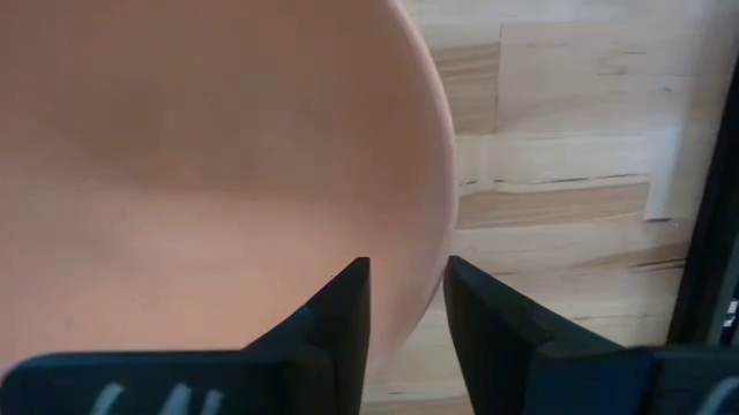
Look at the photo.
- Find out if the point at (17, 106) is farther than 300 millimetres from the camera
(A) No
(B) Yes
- A
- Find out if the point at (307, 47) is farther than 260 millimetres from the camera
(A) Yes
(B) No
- B
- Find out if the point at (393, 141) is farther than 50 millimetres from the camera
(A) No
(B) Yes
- B
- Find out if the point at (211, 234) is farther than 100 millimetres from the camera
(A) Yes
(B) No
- A
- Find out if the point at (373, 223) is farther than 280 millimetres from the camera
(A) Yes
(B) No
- B
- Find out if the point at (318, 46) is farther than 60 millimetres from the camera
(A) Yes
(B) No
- A
